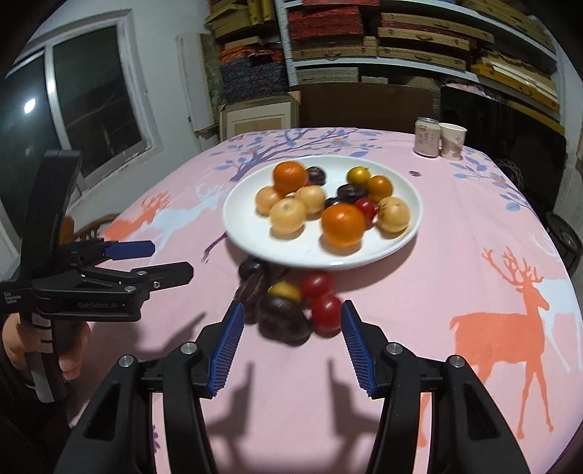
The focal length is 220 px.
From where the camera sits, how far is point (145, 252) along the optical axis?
21.2 centimetres

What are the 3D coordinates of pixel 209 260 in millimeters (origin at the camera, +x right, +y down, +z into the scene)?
(-103, 15, 262)

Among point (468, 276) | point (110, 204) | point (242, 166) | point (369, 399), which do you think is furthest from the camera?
point (110, 204)

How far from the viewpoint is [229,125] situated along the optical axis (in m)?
1.439

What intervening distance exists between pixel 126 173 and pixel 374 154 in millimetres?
1348

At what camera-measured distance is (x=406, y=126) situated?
104.5 cm

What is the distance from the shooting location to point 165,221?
0.345 meters

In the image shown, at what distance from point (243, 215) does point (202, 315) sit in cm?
14.4

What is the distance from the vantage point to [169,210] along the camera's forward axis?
0.369 meters

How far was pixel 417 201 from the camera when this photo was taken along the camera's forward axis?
0.799 ft

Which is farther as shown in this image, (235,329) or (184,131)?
(184,131)

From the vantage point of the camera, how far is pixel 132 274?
0.118 meters

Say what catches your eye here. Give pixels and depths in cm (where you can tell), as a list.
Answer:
- white plate (251, 241)
- paper cup (452, 140): 38.0 cm
- can (426, 137): 40.2 cm

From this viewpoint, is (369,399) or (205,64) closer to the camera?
(369,399)

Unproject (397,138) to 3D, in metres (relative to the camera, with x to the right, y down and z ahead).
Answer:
(0.294, -0.308, 0.527)

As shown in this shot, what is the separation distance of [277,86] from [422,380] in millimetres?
1700

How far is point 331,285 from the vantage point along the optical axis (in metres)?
0.192

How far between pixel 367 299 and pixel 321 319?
2.21 inches
